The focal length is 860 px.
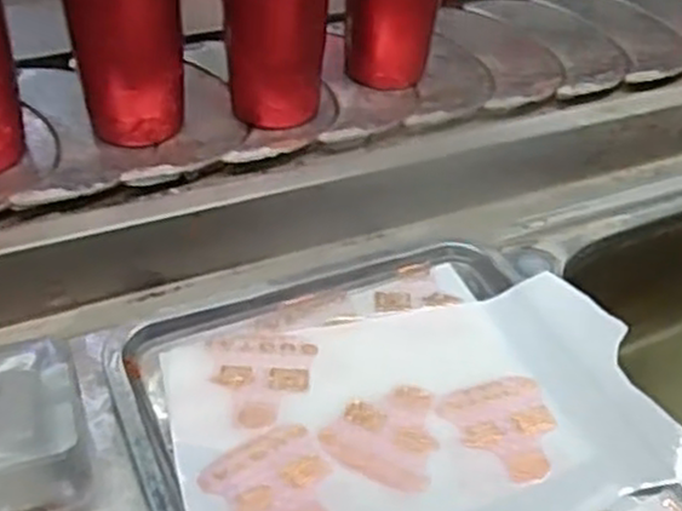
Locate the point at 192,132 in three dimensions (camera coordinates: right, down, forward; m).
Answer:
(-0.121, -0.099, 0.708)

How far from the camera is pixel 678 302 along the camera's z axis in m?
0.810

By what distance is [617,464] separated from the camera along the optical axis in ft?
1.631

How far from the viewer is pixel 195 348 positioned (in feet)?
1.806

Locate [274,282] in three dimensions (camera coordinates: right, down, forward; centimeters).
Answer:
(-4.6, 2.0, 60.1)

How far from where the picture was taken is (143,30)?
63.5 centimetres

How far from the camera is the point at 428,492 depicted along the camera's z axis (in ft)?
1.607

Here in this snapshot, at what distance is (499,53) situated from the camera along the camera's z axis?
2.718 feet

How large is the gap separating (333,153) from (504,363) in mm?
239

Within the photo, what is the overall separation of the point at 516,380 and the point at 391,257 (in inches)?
5.17

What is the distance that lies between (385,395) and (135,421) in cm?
15.2

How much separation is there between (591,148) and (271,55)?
288 mm

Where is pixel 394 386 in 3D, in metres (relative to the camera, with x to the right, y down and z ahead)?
(0.034, 0.083, 0.541)

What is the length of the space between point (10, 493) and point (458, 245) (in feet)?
1.106

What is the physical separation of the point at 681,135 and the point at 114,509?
594mm

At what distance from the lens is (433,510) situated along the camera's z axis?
1.579 feet

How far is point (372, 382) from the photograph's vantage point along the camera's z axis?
21.34 inches

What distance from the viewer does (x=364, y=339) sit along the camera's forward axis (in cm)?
56.6
